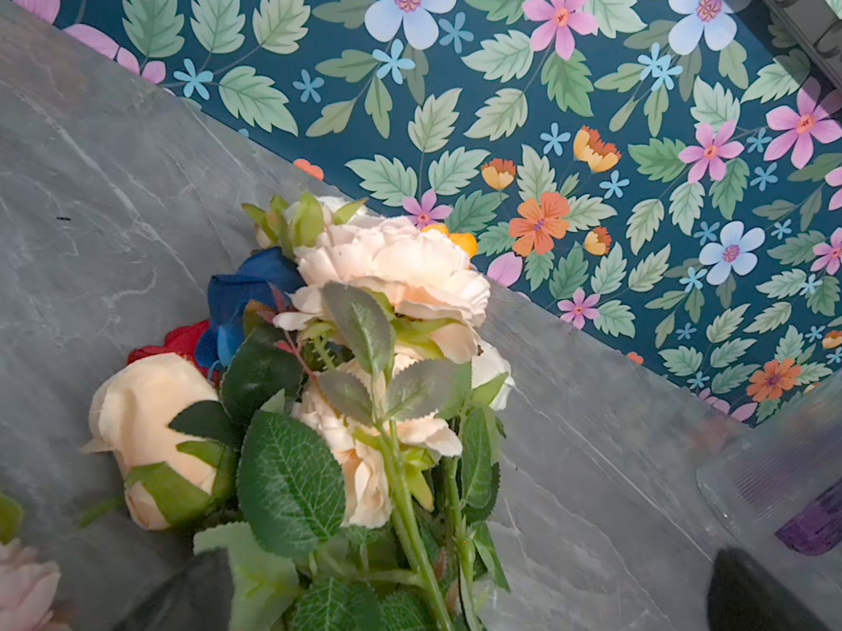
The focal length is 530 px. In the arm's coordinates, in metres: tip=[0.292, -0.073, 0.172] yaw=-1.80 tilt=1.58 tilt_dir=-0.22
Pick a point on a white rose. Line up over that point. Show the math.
White rose: pixel (388, 257)
Where the gripper would land: below the picture
Error right in the picture ~ -0.031 m
Error up in the picture ~ 0.107 m
Picture right, in the arm's axes = (cos(yaw), sin(yaw)) = (cos(-1.80), sin(-1.80)) = (-0.227, -0.974)
Picture up, in the arm's axes = (-sin(yaw), cos(yaw)) = (0.974, -0.227)
Move = error right * picture right + error up * picture up = -0.031 * (-0.227, -0.974) + 0.107 * (0.974, -0.227) = (0.111, 0.006) m
Target = tip + move = (0.292, -0.073) + (0.111, 0.006) = (0.403, -0.067) m
Distance to move = sqrt(0.111**2 + 0.006**2) = 0.111 m
Lined up before moving (within 0.02 m)? 0.111 >= 0.02, so no
